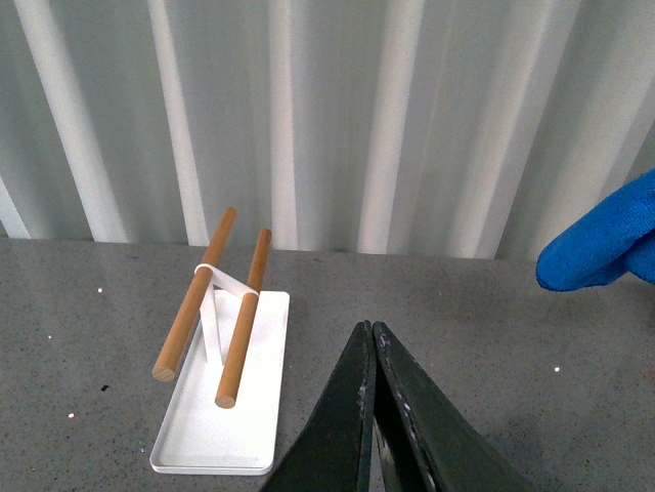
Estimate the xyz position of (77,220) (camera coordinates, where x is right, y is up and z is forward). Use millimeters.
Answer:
(-425, 54, 690)

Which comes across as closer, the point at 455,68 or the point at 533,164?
the point at 455,68

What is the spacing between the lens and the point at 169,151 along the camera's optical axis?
0.607m

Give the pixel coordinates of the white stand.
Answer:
(220,411)

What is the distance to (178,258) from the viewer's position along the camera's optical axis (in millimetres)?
634

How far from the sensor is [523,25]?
49.1cm

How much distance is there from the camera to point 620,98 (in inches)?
20.59

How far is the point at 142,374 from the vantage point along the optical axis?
0.440 metres

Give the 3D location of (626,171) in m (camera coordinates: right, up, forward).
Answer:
(0.439, 0.118, 0.592)

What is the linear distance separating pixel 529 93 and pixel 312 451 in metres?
0.582

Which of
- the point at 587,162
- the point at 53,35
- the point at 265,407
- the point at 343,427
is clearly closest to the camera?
the point at 343,427

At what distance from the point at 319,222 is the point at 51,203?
444 mm

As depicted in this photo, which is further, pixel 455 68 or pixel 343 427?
pixel 455 68

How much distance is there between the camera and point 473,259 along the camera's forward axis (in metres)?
0.674

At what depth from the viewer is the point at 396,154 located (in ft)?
1.874

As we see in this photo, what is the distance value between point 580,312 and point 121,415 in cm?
58.9

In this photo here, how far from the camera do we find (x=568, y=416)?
419 mm

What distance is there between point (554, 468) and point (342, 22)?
21.25 inches
